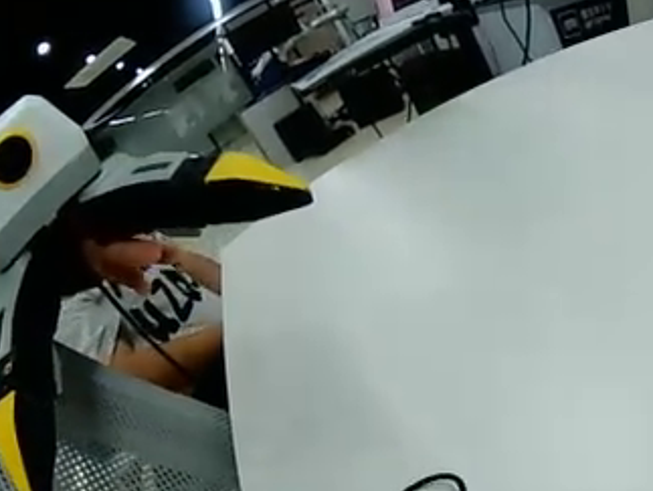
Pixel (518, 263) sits 21 cm from the camera.
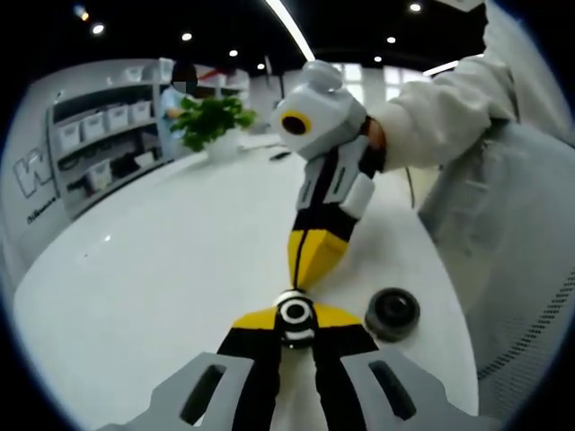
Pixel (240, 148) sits 90 cm from the camera.
